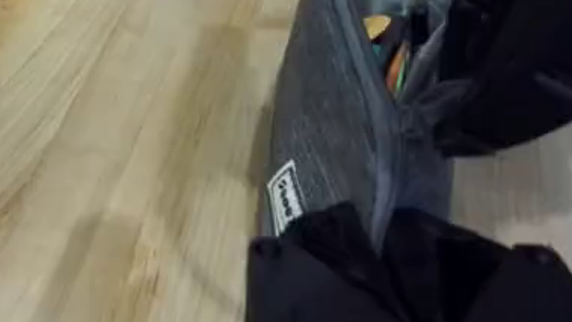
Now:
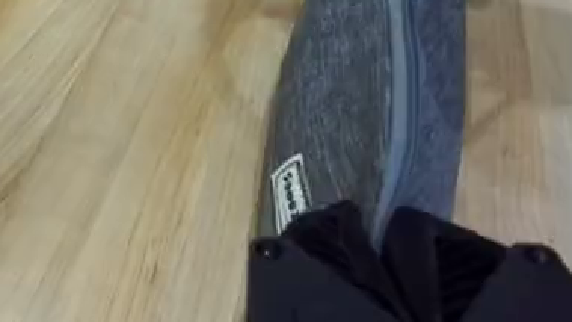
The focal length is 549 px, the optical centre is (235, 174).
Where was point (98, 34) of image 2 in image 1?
[98, 48]
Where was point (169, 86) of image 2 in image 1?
[169, 99]
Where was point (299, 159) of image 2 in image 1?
[292, 166]
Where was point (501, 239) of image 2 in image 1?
[502, 240]
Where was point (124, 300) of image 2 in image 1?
[126, 310]
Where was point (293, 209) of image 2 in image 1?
[289, 215]
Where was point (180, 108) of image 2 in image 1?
[179, 119]
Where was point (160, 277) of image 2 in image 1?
[162, 287]
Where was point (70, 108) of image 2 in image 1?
[71, 121]
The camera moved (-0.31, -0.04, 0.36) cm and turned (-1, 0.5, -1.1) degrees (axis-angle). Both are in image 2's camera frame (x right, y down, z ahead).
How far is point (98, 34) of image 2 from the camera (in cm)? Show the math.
Same point in image 1: (98, 48)
Lens distortion: small
Corrected for the turn = (98, 48) rotated by (1, -0.5, 1.1) degrees = (95, 35)
Parallax in x = 95 - 98 = -3 px, too small to triangulate
Depth: about 34.9 cm
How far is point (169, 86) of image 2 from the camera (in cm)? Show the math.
Same point in image 1: (169, 99)
Lens distortion: small
Corrected for the turn = (169, 99) rotated by (1, -0.5, 1.1) degrees = (166, 88)
Parallax in x = 166 - 169 = -3 px, too small to triangulate
Depth: about 32.6 cm
